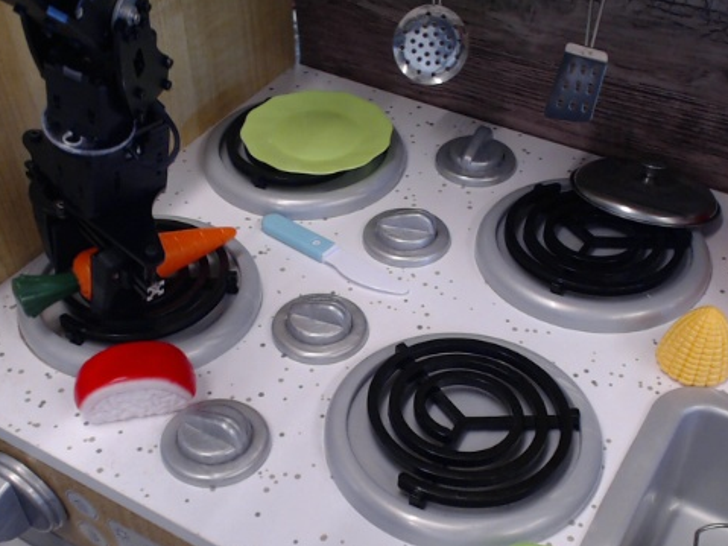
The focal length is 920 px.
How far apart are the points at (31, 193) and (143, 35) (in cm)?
12.9
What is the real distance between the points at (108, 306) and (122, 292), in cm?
1.3
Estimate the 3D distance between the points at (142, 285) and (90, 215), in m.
0.040
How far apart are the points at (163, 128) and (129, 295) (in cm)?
10.1
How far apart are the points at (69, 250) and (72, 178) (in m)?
0.082
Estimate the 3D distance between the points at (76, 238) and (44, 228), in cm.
2.5
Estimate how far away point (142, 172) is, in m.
0.439
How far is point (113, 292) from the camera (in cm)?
45.8
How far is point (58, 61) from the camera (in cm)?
37.7
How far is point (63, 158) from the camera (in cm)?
42.2
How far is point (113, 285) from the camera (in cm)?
45.3
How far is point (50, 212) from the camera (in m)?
0.466
